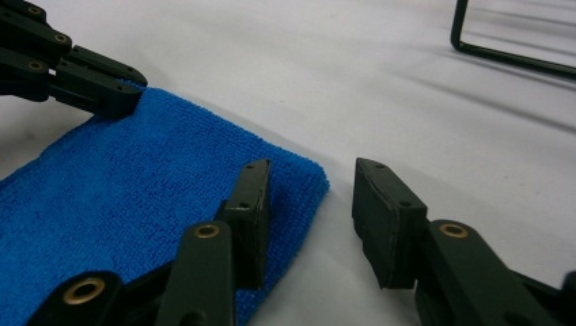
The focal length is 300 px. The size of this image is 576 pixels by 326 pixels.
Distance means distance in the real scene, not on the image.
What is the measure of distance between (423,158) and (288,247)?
0.067 m

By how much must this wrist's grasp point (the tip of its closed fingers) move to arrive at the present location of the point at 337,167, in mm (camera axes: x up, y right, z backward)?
(4, 13, -16)

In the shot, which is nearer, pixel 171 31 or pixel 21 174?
pixel 21 174

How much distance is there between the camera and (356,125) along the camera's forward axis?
137 millimetres

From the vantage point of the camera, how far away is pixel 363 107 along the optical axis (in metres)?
0.141

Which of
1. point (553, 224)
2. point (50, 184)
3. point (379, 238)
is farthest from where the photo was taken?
point (50, 184)

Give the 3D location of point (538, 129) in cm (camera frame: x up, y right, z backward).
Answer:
(1.3, 9.7, -11.3)

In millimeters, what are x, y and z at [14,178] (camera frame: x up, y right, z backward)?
(-9, -155, -166)

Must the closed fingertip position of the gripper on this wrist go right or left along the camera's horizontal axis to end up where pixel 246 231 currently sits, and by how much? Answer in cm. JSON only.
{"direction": "left", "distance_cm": 1.8}

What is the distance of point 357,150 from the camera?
130mm

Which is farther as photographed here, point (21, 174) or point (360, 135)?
point (21, 174)

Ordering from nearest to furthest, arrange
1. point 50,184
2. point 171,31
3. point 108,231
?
point 108,231 < point 50,184 < point 171,31

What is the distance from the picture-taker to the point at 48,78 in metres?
0.148

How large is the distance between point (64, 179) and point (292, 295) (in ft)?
0.450

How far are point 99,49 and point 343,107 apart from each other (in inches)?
8.68

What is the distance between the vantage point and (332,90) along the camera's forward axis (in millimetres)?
152

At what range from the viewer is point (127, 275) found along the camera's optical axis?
9.9cm

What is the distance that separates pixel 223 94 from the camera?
6.81 inches

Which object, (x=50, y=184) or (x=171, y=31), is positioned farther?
(x=171, y=31)

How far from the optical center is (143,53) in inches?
8.74

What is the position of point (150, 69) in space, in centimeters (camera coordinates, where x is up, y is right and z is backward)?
(6.6, -9.7, -20.8)

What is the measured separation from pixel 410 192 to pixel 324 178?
0.034m

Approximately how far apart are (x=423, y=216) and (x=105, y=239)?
115 mm

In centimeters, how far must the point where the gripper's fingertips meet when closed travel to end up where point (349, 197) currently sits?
1.7

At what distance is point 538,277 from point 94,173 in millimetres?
189

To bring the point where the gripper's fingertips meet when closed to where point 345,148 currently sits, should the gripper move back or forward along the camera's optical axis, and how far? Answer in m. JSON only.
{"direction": "forward", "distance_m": 0.020}

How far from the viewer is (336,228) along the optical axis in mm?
113
